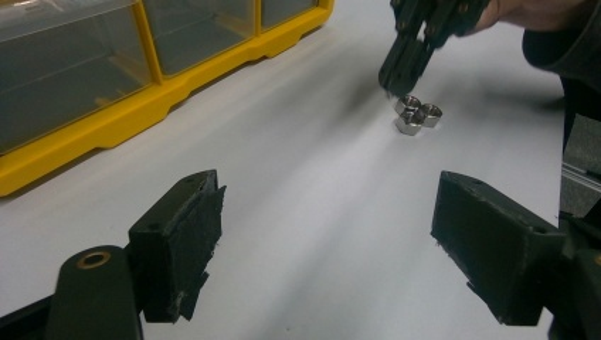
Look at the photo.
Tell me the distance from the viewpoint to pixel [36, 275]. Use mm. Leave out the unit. 173
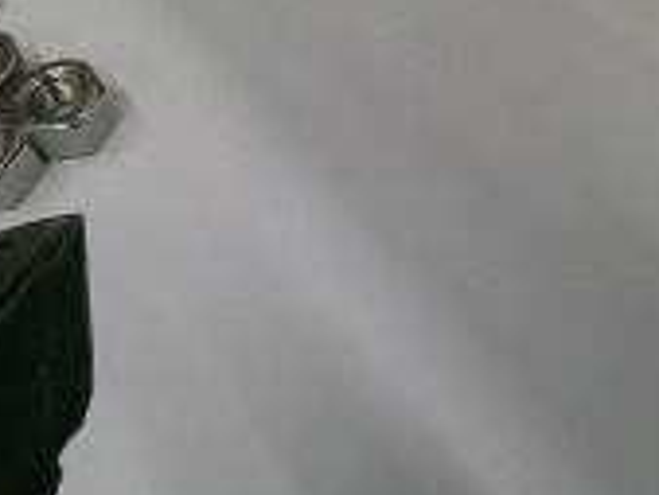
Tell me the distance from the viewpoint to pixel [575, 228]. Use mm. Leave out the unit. 180
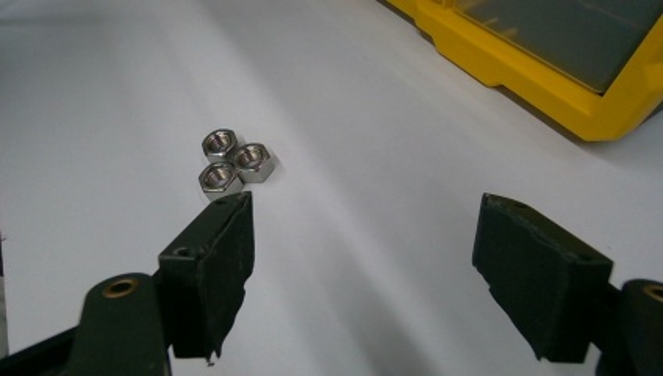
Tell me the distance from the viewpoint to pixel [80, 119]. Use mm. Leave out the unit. 253
